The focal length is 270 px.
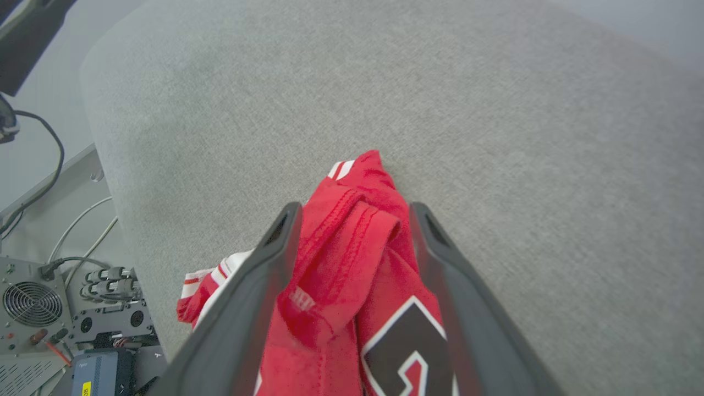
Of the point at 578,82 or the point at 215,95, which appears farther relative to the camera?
the point at 215,95

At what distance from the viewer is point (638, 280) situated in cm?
14.5

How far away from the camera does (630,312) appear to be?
0.140 metres

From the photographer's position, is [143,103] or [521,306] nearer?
[521,306]

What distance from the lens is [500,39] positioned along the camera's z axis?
0.246 m

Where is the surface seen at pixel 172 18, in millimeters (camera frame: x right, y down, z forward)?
(-261, -260, 385)

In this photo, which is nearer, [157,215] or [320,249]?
[320,249]

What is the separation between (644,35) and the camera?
0.228 meters

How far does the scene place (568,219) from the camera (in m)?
0.166

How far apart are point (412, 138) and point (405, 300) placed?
4.83 inches

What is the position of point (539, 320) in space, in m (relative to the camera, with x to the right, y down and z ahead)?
(0.107, 0.071, 0.147)

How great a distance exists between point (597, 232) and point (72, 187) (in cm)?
140.7

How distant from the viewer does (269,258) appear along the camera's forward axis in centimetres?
8.0

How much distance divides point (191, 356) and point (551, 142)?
23.5cm

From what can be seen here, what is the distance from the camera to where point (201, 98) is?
289mm

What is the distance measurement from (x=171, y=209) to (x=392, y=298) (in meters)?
0.218

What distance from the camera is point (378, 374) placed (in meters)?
0.135
